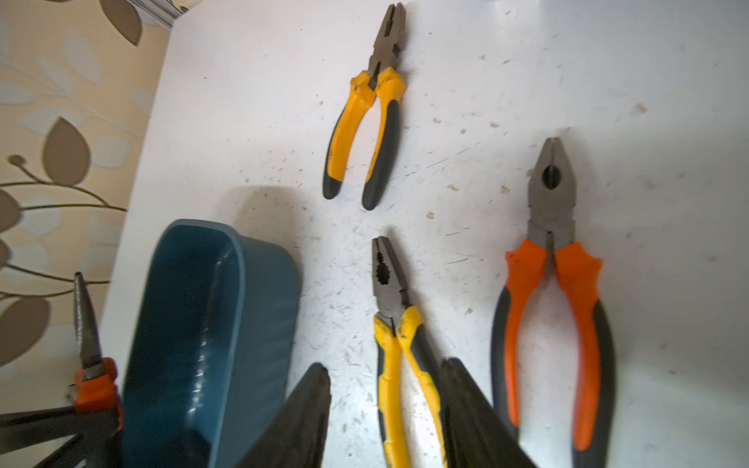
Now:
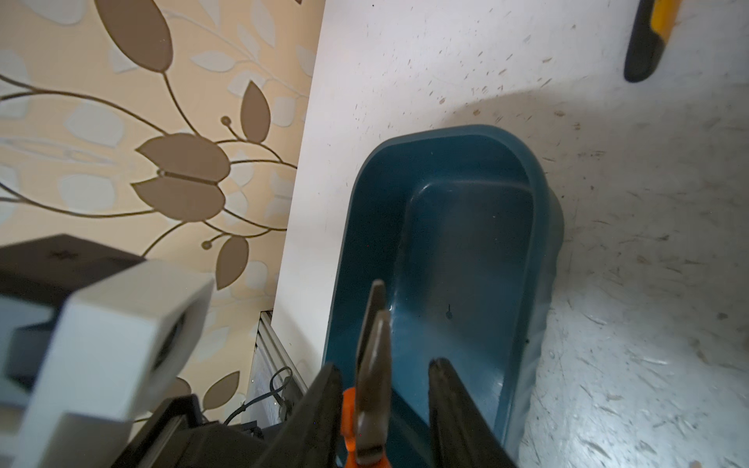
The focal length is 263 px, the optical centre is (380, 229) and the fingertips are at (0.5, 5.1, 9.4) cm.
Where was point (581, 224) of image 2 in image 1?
[310, 284]
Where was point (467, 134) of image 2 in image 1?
[221, 230]
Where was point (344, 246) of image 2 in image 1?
[143, 303]
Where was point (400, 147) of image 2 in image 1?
[187, 228]
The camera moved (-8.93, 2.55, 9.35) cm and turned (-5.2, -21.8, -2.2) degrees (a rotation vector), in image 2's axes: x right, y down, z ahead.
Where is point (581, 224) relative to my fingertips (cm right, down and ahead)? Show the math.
Match in image 1: (310, 284)
Lens distortion: small
Without the rotation = (310, 284) rotated by (5.2, 21.8, 2.2) degrees = (411, 257)
Shift in x = 411 - 581 = -170 px
Pixels from centre = 411 - 380 = 31 px
Depth = (focal length · move right - pixels from centre · move ahead) / shift = (263 · (-8.93) - 31 · 9.35) / (-170) = (-2348.59 - 289.85) / (-170) = -2638.44 / (-170) = 15.5 cm
Right of the camera = (x - centre x) · depth / focal length = (581 - 380) · 15.5 / 263 = 11.8 cm
Down from the camera = (y - centre y) · depth / focal length = (224 - 229) · 15.5 / 263 = -0.3 cm
From the fingertips = (right, down, depth) - fingertips = (11.8, -0.3, 15.5) - (0.5, 5.1, 9.4) = (11.3, -5.4, 6.1) cm
Between the fingers? no
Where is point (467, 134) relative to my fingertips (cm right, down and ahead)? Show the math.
Match in image 1: (221, 230)
Lens distortion: small
Without the rotation = (221, 230) rotated by (5.2, 21.8, 2.2) degrees = (337, 204)
Shift in x = 337 - 467 = -130 px
Pixels from centre = 337 - 380 = -43 px
Depth = (focal length · move right - pixels from centre · move ahead) / shift = (263 · (-8.93) - (-43) · 9.35) / (-130) = (-2348.59 - (-402.05)) / (-130) = -1946.54 / (-130) = 15.0 cm
Right of the camera ≈ 5.0 cm
Down from the camera ≈ -5.1 cm
From the fingertips = (right, down, depth) - fingertips = (5.0, -5.1, 15.0) - (0.5, 5.1, 9.4) = (4.5, -10.2, 5.6) cm
Between the fingers? no
